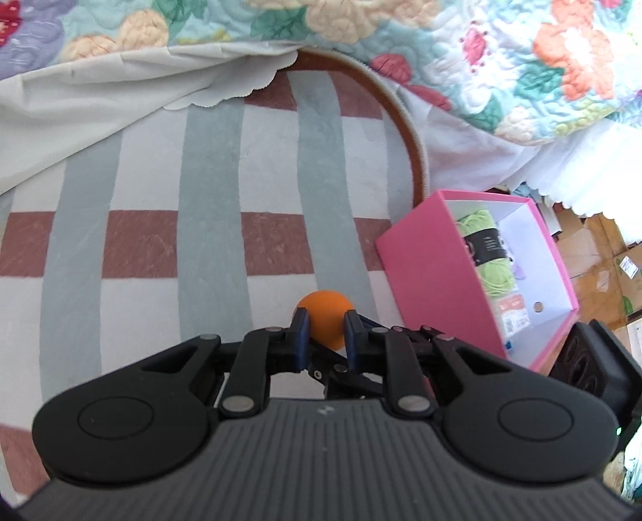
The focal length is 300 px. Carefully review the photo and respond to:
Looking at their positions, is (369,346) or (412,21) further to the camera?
(412,21)

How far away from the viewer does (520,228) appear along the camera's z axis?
16.69 inches

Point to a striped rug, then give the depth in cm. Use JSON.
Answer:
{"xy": [140, 240], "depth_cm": 23.1}

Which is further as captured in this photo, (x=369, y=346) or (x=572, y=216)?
(x=572, y=216)

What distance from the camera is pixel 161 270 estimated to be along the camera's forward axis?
230mm

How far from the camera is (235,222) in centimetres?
28.1

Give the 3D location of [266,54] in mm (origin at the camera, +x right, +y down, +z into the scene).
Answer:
(-57, -190, 248)

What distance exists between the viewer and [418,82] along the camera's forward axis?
0.858 feet

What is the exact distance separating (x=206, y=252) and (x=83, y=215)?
131 millimetres

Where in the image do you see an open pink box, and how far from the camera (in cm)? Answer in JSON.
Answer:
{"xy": [425, 273], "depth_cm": 27.8}

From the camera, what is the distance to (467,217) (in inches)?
14.25

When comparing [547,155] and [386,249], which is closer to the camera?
[386,249]

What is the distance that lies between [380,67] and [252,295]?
0.25 meters

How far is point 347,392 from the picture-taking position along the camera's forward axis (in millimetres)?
134

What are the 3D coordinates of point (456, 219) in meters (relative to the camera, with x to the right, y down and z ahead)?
(0.172, -0.036, 0.360)

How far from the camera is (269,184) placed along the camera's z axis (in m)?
0.31

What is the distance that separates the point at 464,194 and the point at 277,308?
222 millimetres

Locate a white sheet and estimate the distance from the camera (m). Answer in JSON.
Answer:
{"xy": [100, 92], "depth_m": 0.194}

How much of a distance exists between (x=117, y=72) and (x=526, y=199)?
0.56m

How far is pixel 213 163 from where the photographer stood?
0.956 feet
